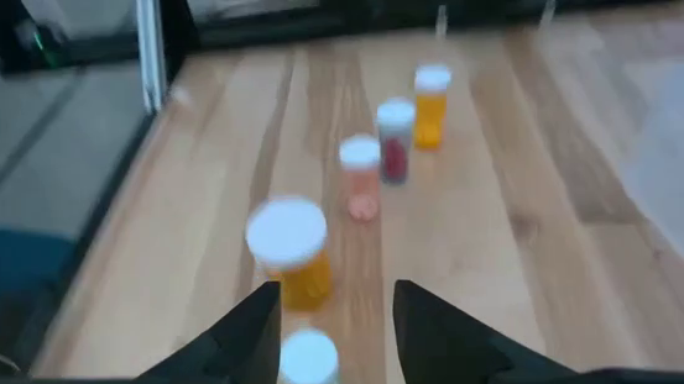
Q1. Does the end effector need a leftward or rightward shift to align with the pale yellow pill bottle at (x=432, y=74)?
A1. Right.

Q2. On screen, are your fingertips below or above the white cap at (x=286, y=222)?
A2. Below.

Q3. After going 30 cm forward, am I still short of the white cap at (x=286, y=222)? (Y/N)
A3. N.

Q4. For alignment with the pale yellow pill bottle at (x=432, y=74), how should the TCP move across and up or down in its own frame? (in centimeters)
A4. 9.5 cm right and 5.6 cm up.

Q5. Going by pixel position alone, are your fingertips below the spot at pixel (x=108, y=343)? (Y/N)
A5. N.

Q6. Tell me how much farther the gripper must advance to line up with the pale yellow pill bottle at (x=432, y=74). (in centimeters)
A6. 22.2 cm.

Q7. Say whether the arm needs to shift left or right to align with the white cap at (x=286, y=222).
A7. Left.

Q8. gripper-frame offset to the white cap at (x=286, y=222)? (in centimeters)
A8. 1.3 cm left, 2.2 cm down and 11.5 cm forward.

